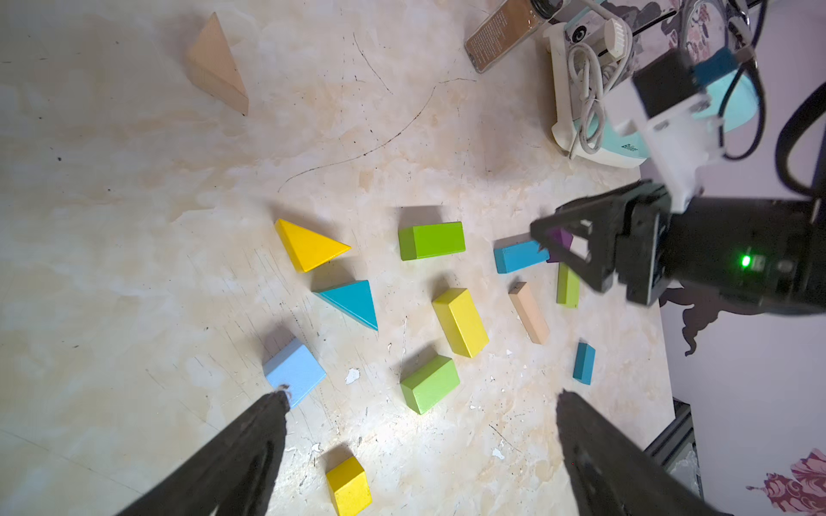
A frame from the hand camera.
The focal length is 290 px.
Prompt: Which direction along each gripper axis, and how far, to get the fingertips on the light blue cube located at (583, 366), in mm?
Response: 244 right, 244 down and 237 forward

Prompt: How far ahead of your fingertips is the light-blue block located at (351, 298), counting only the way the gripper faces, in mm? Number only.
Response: 124

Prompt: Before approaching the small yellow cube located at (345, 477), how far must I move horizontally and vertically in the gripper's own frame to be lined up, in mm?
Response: 54 left and 161 down

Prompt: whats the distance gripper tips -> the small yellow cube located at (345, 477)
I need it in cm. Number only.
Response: 18.1

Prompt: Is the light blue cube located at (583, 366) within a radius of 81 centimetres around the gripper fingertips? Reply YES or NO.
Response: YES

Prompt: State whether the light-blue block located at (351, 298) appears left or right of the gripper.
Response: left

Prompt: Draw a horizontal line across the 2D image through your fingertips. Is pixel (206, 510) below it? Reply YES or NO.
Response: YES

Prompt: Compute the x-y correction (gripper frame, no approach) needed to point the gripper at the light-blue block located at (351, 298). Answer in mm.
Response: 50 left and 47 down

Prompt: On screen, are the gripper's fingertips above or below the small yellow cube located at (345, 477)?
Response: above

